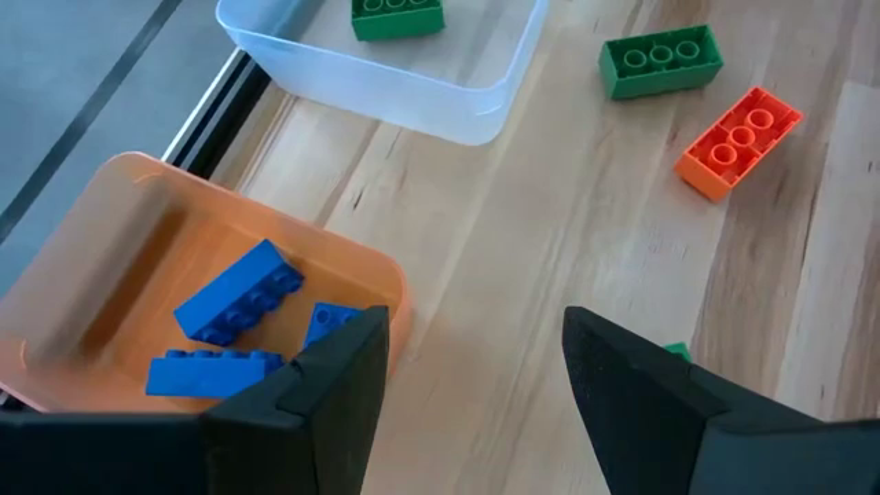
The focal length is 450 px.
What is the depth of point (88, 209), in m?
0.237
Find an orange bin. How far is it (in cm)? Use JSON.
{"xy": [157, 228], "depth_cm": 28.0}
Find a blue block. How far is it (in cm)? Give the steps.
Location: (222, 311)
Endpoints: (189, 337), (285, 261)
Span in the image = sqrt((285 - 189)^2 + (337 - 261)^2) = 122 px
True span ≈ 6.3 cm
Distance from the camera = focal length * true span / span in the image = 450 * 6.3 / 122 = 23.2 cm
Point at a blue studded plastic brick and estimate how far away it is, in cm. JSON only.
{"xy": [332, 315], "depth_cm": 23.9}
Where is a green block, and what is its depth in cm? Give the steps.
Location: (667, 61)
Endpoints: (656, 33), (665, 91)
Span in the image = sqrt((665 - 656)^2 + (91 - 33)^2) = 59 px
True span ≈ 3.6 cm
Distance from the camera = focal length * true span / span in the image = 450 * 3.6 / 59 = 27.5 cm
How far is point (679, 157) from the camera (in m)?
0.252
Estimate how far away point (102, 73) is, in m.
1.504
